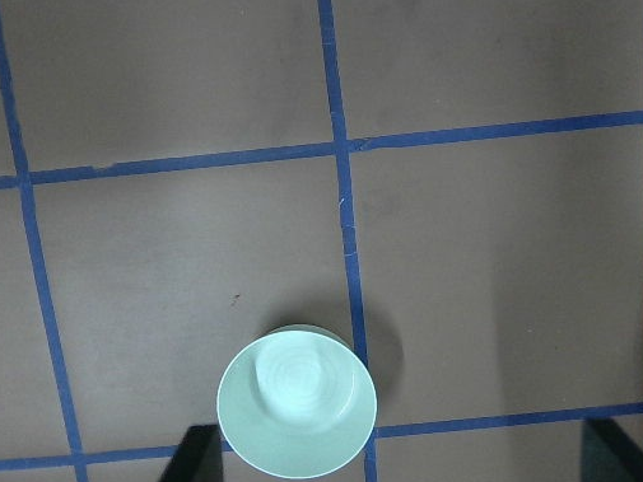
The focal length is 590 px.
From the camera, how far is the mint-green bowl at column 297, row 403?
Options: 104.8 centimetres | 22.9 centimetres | 48.9 centimetres
=> 48.9 centimetres
Is the point at column 69, row 127 more distant from the camera than 24 centimetres?
Options: Yes | No
=> Yes
How far do you reckon the mint-green bowl at column 297, row 403 is from the point at column 623, row 384?
Options: 9.2 centimetres | 15.6 centimetres | 26.6 centimetres | 5.4 centimetres
=> 26.6 centimetres
Can you tell how far the point at column 635, row 127 is from the camera?
Options: 42.9 centimetres | 25.5 centimetres
=> 42.9 centimetres
